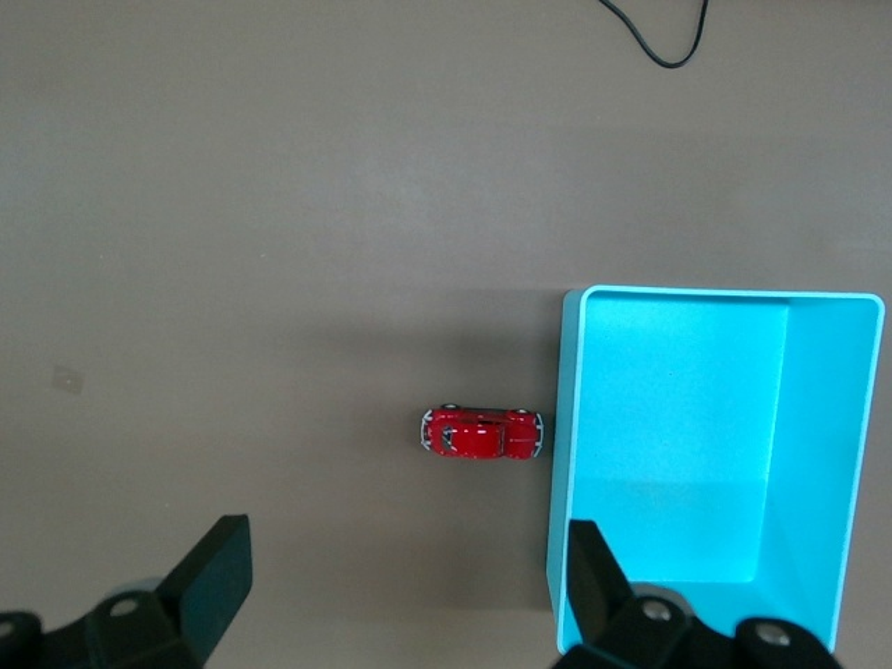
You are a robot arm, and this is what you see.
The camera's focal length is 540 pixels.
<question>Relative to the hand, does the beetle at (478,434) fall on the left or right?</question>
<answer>right</answer>
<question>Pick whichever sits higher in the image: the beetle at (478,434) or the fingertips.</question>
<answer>the beetle at (478,434)</answer>
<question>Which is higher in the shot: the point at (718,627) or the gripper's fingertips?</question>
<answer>the gripper's fingertips</answer>
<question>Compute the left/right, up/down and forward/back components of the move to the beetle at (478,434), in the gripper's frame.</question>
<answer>1.6 in to the right / 2.5 in down / 12.4 in forward</answer>
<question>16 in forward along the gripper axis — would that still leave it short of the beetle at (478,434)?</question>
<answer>no</answer>
